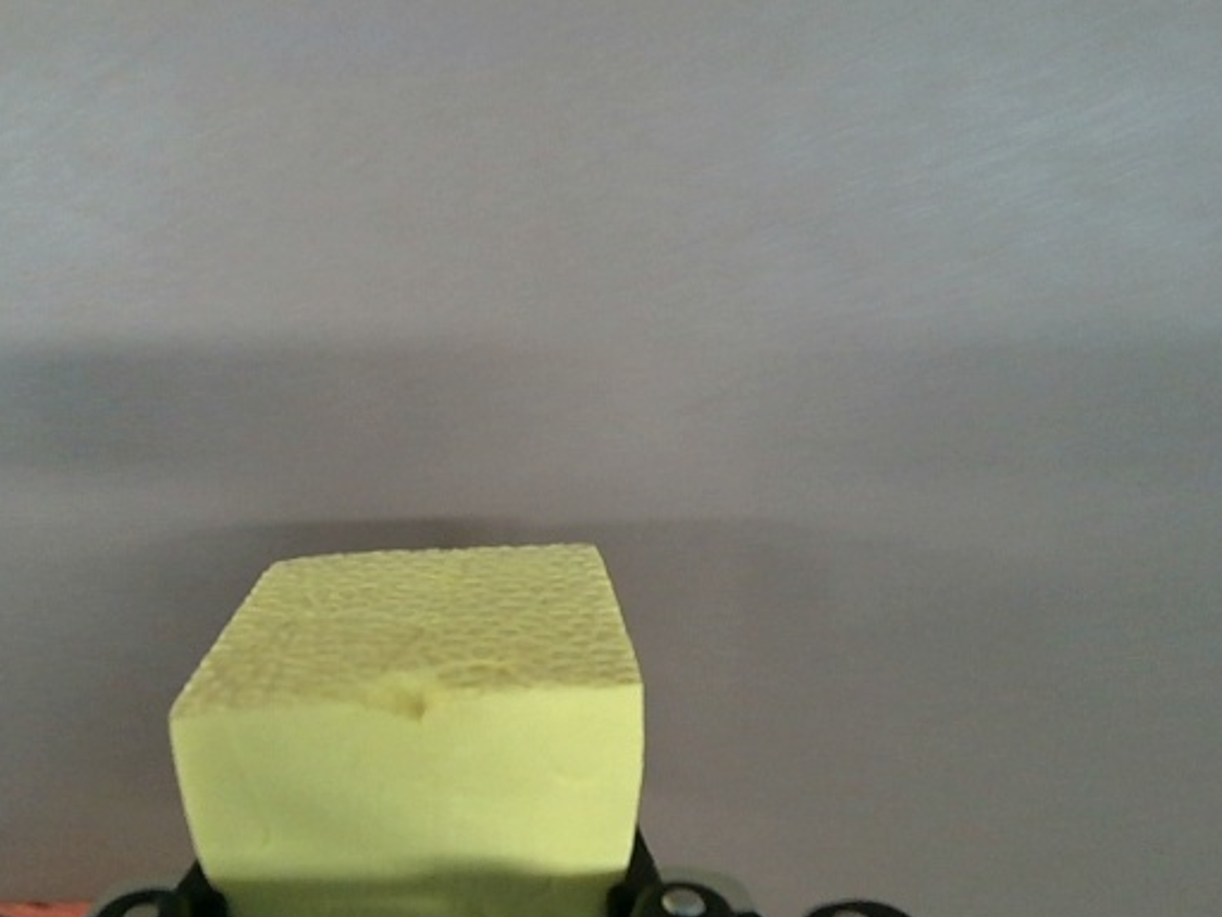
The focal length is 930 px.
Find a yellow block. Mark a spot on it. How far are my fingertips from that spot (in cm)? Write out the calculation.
Where the fingertips would meet: at (436, 813), depth ≈ 16.4 cm
Yellow block: at (409, 724), depth ≈ 10.8 cm
Ahead = object depth − fingertip depth = 10.8 − 16.4 = -5.6 cm
Right of the fingertips ≈ 0.0 cm
Down from the fingertips ≈ -3.1 cm
Straight-line distance = √(ahead² + right² + down²) = √((-5.6)² + 0.0² + (-3.1)²) = 6.4 cm
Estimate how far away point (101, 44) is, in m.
0.20
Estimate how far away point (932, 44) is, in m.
0.19
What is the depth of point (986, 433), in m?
0.20
